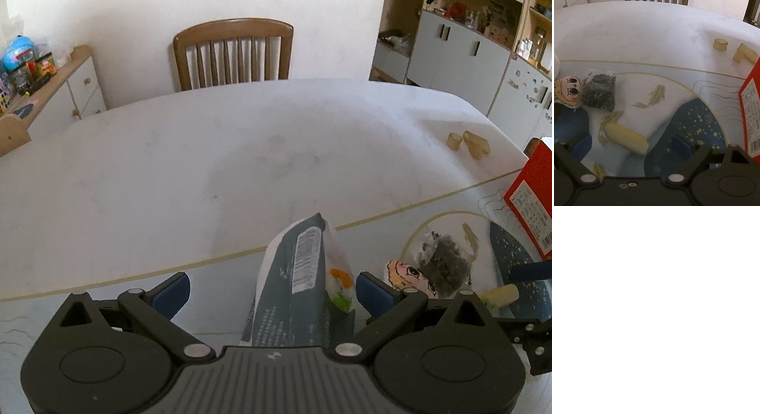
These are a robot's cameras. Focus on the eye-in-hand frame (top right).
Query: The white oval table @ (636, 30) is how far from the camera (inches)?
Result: 11.5
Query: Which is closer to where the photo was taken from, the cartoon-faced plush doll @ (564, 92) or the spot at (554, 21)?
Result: cartoon-faced plush doll @ (564, 92)
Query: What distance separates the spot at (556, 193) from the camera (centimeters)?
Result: 3.8
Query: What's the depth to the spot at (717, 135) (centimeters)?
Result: 17.7
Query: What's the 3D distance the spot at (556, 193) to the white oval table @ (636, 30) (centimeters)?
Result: 31.7
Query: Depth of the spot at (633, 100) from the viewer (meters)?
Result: 0.197
